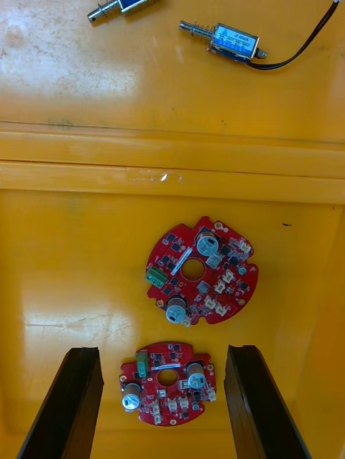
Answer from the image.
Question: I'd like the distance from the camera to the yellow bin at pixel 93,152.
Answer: 15.0cm

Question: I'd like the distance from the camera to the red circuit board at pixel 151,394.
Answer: 27.1cm

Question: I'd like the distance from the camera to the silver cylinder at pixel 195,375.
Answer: 25.3cm

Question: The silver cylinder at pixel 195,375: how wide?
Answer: 1.5cm

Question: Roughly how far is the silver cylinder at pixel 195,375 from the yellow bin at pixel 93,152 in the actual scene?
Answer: 21.4cm

